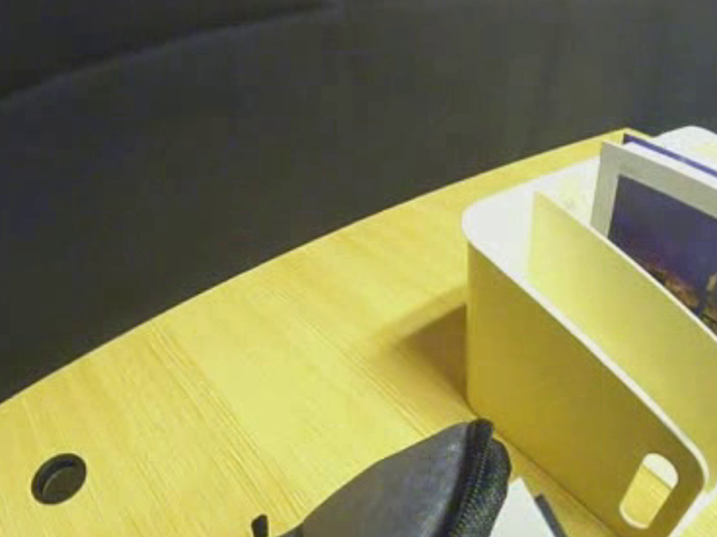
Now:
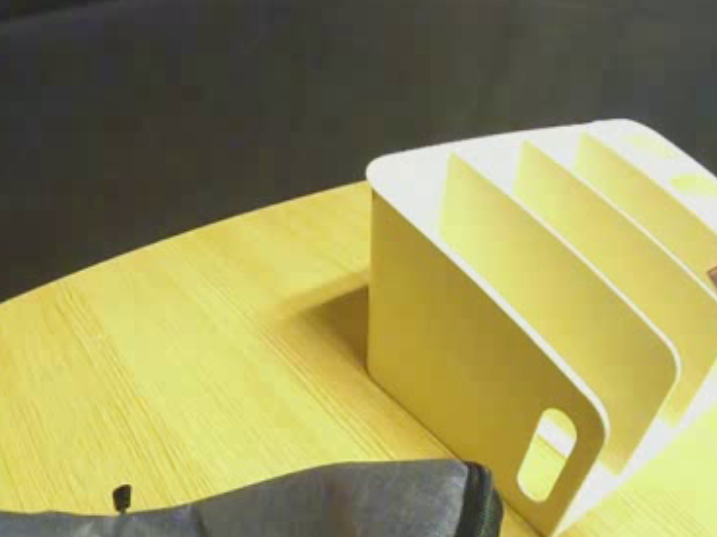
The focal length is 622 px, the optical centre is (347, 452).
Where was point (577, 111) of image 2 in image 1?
[632, 107]
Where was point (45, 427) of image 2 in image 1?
[163, 478]
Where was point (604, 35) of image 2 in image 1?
[649, 25]
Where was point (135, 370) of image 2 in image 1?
[243, 415]
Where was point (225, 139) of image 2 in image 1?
[295, 170]
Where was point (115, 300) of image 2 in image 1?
[210, 341]
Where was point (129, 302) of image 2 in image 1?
[224, 342]
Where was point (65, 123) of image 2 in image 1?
[136, 173]
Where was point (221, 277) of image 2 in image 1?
[310, 310]
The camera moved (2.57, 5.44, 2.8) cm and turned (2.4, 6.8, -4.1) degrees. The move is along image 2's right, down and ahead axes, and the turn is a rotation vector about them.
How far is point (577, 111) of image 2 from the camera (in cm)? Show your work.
In image 1: (632, 107)
Lens distortion: too large to triangulate
Depth by eye ≈ 79.8 cm
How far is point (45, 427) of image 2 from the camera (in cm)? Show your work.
In image 1: (163, 478)
Lens distortion: too large to triangulate
Depth by eye ≈ 45.8 cm
